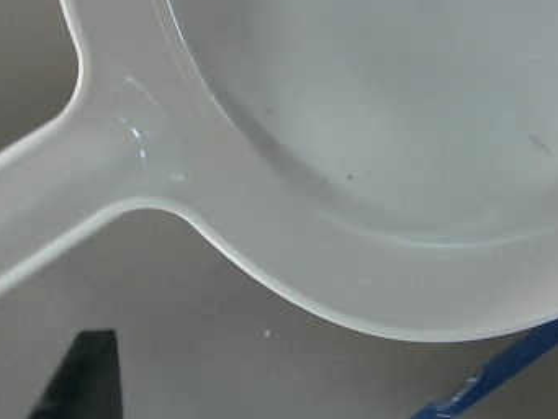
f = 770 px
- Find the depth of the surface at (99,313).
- Its depth is about 285 mm.
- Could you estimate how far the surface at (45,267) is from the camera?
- Approximately 283 mm.
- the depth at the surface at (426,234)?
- I'd estimate 267 mm.
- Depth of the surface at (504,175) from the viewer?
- Around 259 mm.
